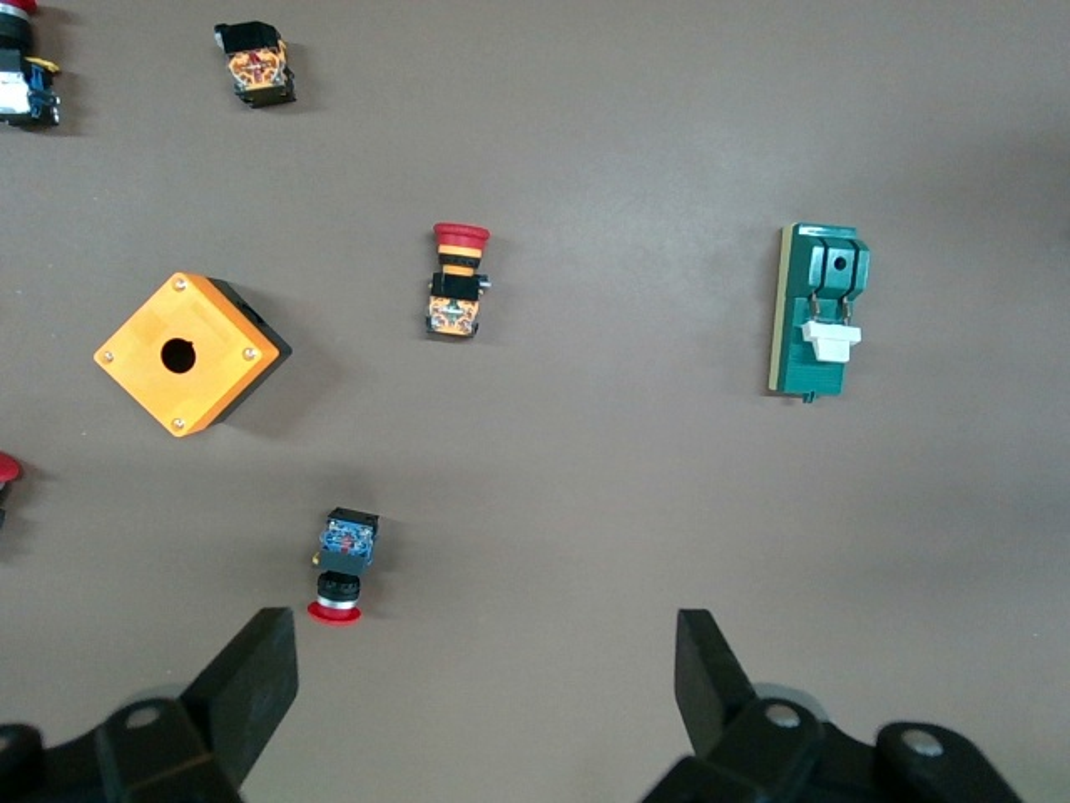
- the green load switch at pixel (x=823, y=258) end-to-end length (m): 0.123
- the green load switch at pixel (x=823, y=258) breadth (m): 0.050
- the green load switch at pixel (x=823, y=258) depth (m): 0.431
